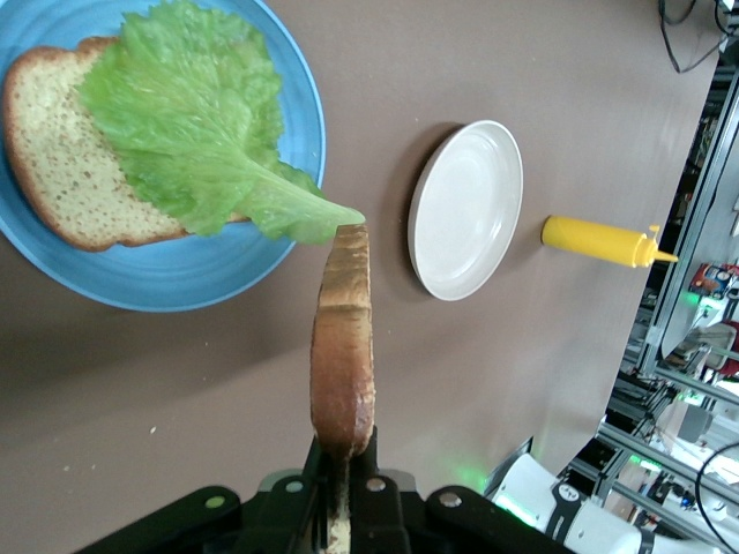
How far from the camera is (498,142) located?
0.503 m

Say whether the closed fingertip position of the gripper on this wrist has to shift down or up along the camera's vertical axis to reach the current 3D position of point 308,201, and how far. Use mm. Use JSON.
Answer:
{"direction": "up", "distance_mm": 114}

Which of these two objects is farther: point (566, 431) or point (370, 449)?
point (566, 431)

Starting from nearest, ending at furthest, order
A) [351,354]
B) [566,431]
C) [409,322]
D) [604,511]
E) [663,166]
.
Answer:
[351,354] → [409,322] → [604,511] → [663,166] → [566,431]

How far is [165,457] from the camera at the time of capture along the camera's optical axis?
0.346 meters

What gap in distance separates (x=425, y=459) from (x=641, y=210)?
2.690 feet

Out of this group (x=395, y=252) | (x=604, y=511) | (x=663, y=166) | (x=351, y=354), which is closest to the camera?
(x=351, y=354)

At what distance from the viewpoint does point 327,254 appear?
398mm

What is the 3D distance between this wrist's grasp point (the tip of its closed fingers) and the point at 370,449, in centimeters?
2.5

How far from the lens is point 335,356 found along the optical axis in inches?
5.19

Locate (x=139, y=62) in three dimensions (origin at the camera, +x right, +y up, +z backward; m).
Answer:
(-0.117, 0.110, -0.221)

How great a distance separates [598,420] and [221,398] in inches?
57.53

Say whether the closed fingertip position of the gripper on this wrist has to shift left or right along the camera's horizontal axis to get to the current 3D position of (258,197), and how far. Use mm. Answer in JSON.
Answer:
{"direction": "left", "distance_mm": 61}

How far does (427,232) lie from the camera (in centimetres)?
48.3

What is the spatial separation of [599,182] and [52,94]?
828mm

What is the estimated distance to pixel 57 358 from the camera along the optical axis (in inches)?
10.66

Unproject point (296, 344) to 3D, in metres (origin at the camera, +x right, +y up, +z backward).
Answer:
(-0.070, -0.057, -0.406)

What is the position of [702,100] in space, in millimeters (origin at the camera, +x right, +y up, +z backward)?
(856, 471, -1153)

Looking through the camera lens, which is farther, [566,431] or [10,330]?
[566,431]

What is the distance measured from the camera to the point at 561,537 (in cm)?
79.1

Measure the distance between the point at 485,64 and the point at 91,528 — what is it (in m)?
0.545

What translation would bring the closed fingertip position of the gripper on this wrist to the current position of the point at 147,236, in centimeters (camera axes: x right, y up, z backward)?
(-12.5, 9.0, -10.2)

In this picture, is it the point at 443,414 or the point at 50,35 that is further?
the point at 443,414

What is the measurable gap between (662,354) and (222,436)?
7.255ft

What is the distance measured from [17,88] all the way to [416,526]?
0.249 m

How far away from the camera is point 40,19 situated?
21.2 centimetres

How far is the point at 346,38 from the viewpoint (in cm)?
34.5
